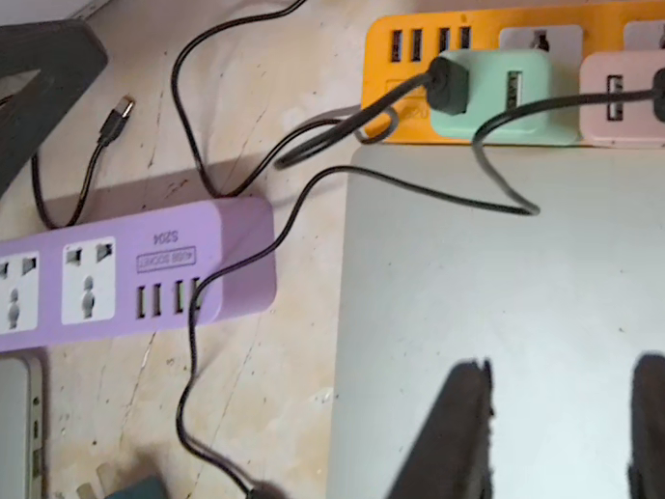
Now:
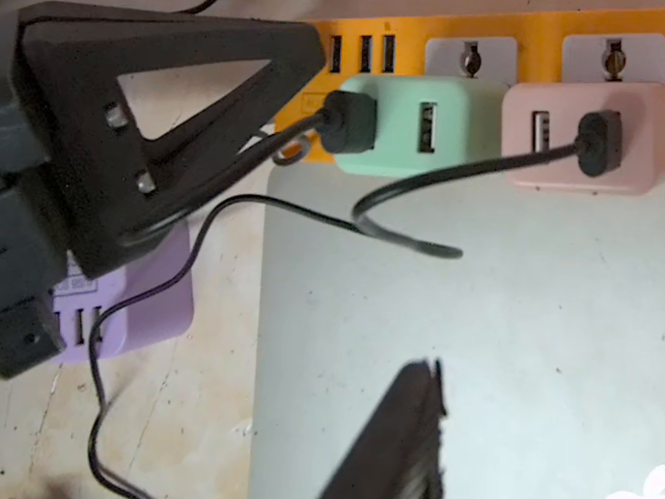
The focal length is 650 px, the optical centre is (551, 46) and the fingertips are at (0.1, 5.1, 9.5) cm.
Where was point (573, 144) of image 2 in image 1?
[650, 90]
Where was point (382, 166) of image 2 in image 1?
[471, 128]
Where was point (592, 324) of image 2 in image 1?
[652, 285]
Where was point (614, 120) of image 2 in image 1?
out of view
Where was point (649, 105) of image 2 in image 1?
out of view
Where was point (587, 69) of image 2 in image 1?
[647, 50]
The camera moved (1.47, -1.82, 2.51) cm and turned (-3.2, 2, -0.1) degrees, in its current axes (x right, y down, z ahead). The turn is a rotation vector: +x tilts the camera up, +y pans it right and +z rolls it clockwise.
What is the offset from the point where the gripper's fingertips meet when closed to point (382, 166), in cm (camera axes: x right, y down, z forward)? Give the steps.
In image 1: (471, 128)
Lens distortion: small
Corrected for the turn = (471, 128) rotated by (3.2, -2, 0.1) degrees = (448, 91)
Shift in y = 91 - 166 = -75 px
Pixels from centre = 91 - 46 = 45 px
Depth = (focal length * move down - pixels from centre * move ahead) / shift = (650 * (-1.82) - 45 * 2.51) / (-75) = (-1183 - 112.95) / (-75) = -1295.95 / (-75) = 17.3 cm
Right of the camera ~ -4.5 cm
Down from the camera ~ 3.0 cm
Offset = (right, down, depth) - fingertips = (-4.5, 3.0, 17.3) - (0.1, 5.1, 9.5) = (-4.6, -2.1, 7.8) cm
Is that point where the fingertips would close? no
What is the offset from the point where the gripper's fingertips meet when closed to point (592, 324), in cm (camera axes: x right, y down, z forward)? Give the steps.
In image 1: (652, 285)
Lens distortion: small
Corrected for the turn = (652, 285) rotated by (3.2, -2, 0.1) degrees = (627, 244)
Shift in y = 244 - 324 = -80 px
Pixels from centre = 244 - 46 = 198 px
Depth = (focal length * move down - pixels from centre * move ahead) / shift = (650 * (-1.82) - 198 * 2.51) / (-80) = (-1183 - 496.98) / (-80) = -1679.98 / (-80) = 21.0 cm
Right of the camera ~ 1.3 cm
Down from the camera ~ 8.4 cm
Offset = (right, down, depth) - fingertips = (1.3, 8.4, 21.0) - (0.1, 5.1, 9.5) = (1.2, 3.3, 11.5) cm
Is that point where the fingertips would close? no
